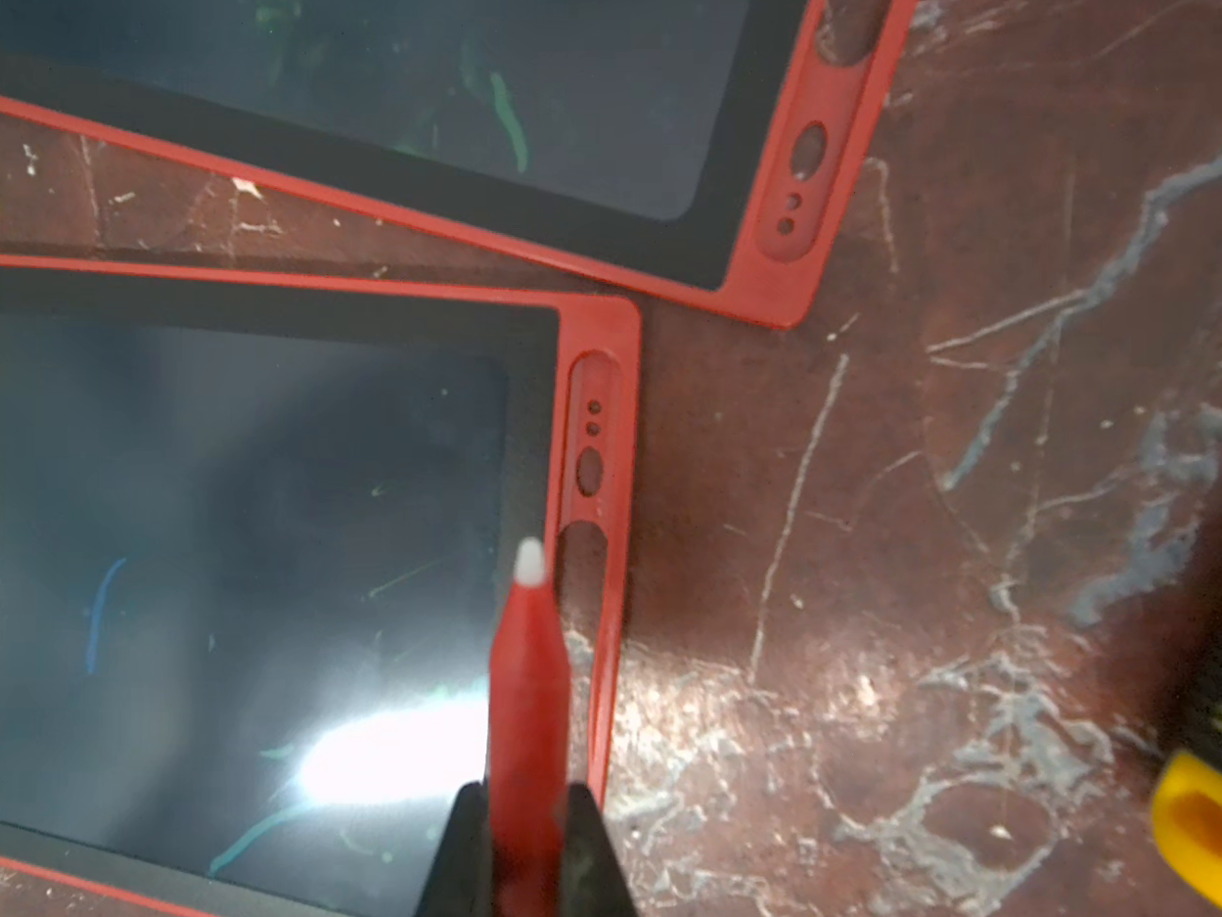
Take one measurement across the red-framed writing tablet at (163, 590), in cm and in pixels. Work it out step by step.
Actual size ≈ 14.4 cm
Endpoints: (142, 903), (186, 269)
Size in pixels = √((186 - 142)² + (903 - 269)²) = 636 px
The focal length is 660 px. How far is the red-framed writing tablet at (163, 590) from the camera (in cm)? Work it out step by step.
Depth = focal length × actual size / size in pixels = 660 × 14.4 / 636 = 14.9 cm
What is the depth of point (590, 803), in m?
0.09
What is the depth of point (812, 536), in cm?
12.4
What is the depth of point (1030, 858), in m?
0.12
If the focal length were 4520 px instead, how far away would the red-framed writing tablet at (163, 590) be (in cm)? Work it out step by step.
Depth = focal length × actual size / size in pixels = 4520 × 14.4 / 636 = 102.3 cm
